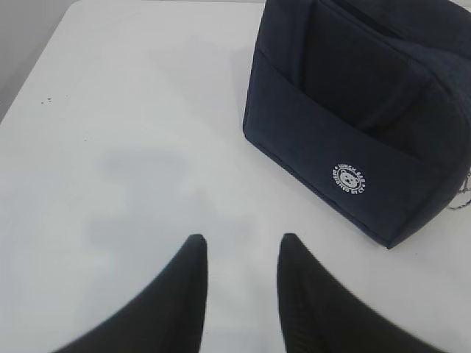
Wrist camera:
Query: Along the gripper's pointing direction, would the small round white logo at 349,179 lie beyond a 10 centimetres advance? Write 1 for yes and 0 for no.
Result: 1
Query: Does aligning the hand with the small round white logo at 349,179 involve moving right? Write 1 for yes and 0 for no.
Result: 1
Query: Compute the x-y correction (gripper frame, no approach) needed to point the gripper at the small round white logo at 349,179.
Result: 9.9 centimetres to the right and 5.5 centimetres down
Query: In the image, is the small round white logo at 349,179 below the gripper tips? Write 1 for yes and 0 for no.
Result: 0
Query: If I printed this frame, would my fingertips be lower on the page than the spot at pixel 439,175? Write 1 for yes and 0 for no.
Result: 1
